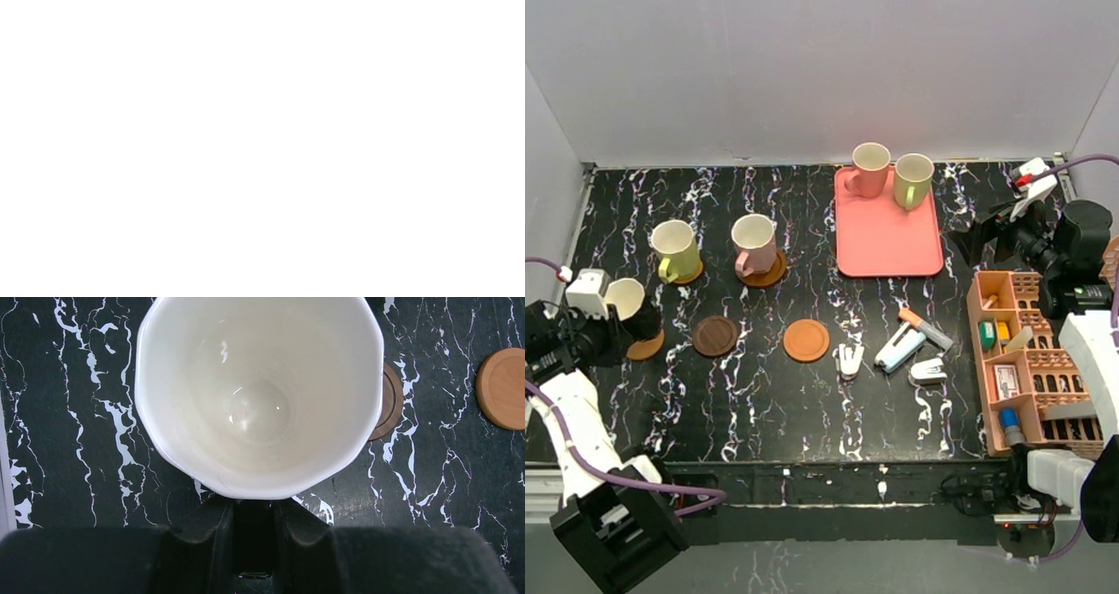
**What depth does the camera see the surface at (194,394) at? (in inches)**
4.1 inches.

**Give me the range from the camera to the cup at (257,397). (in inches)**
4.9 inches.

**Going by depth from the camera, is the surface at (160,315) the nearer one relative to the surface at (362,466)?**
Yes.

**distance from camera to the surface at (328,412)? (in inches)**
4.0 inches.

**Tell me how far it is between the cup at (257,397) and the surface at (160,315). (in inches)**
2.0 inches.

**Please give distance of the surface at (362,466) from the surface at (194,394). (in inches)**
8.4 inches.

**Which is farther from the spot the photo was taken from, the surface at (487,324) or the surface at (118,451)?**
The surface at (487,324).

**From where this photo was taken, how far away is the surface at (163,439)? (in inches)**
3.6 inches.

